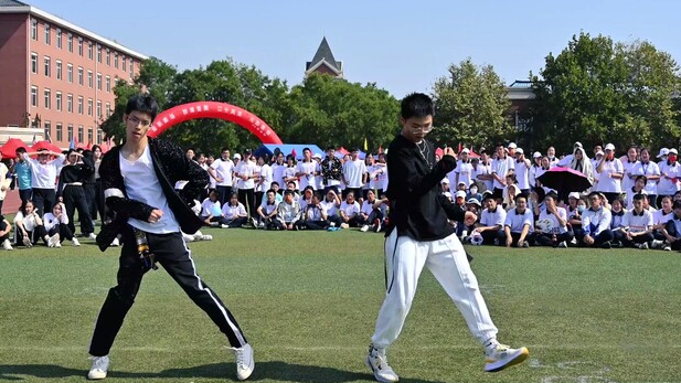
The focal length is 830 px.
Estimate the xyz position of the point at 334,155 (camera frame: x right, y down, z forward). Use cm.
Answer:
(-16, -108, 2439)

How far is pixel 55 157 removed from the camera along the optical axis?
20.8m

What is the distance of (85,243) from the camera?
657 inches

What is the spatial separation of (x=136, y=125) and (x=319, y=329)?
2750 millimetres

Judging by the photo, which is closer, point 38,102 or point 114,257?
point 114,257

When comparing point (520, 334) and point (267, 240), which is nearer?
point (520, 334)

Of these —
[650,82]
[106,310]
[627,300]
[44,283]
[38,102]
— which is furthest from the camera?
[38,102]

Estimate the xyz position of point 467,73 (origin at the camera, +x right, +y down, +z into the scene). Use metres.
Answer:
(9.93, -9.24, 64.22)

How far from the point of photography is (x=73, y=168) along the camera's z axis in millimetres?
17641

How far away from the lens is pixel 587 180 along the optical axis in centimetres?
1740

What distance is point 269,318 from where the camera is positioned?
8131 mm

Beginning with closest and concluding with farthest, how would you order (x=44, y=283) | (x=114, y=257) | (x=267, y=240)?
(x=44, y=283) → (x=114, y=257) → (x=267, y=240)

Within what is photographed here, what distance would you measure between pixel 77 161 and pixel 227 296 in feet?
32.0

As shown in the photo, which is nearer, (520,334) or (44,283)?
(520,334)

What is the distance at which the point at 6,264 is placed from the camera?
42.8ft

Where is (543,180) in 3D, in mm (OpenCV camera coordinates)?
(4418, -240, 17848)

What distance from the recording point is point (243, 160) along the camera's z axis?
897 inches

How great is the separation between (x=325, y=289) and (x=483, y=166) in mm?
11286

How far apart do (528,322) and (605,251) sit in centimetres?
784

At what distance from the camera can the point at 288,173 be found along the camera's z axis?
895 inches

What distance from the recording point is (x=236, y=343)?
5.88 m

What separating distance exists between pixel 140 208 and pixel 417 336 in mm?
2760

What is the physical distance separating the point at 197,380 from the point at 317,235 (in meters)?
12.8
